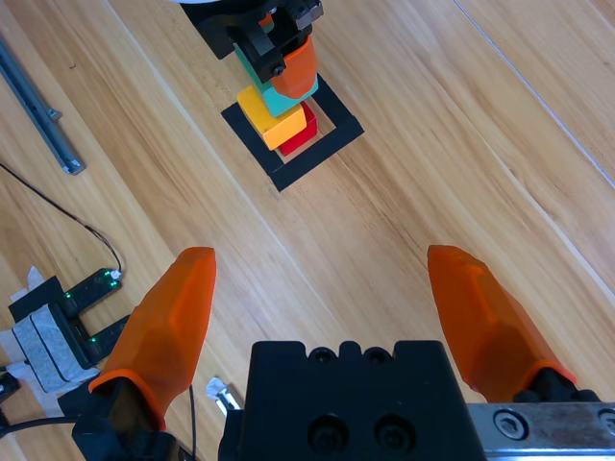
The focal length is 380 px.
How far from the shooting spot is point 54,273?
1.211ft

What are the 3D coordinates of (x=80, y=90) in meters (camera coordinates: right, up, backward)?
(-0.236, 0.153, -0.386)

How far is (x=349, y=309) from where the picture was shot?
35.2cm

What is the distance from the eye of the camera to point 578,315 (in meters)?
0.340

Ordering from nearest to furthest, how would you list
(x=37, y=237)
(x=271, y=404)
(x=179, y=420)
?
(x=271, y=404), (x=179, y=420), (x=37, y=237)

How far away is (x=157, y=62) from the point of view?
0.385 metres

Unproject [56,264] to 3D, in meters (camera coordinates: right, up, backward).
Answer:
(-0.249, -0.026, -0.370)

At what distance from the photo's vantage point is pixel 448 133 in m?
0.362

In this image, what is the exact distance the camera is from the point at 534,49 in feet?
1.197

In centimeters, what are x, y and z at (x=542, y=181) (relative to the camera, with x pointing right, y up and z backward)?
(22.2, 5.3, -35.3)

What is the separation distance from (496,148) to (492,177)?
2.9 cm

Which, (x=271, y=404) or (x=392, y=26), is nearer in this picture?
(x=271, y=404)

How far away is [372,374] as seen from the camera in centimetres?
7.5

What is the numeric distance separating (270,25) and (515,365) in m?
0.187

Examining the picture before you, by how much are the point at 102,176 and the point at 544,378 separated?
1.317ft

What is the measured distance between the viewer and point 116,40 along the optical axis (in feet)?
1.279

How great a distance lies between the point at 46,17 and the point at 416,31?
0.388m

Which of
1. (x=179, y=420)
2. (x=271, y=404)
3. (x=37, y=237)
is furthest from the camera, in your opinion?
(x=37, y=237)

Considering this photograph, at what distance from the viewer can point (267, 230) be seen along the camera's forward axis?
1.190 feet

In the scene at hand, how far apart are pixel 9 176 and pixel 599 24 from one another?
0.607 meters

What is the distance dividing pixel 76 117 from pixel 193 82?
0.127 meters

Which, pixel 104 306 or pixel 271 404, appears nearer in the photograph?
pixel 271 404

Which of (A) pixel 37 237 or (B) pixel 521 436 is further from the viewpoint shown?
(A) pixel 37 237
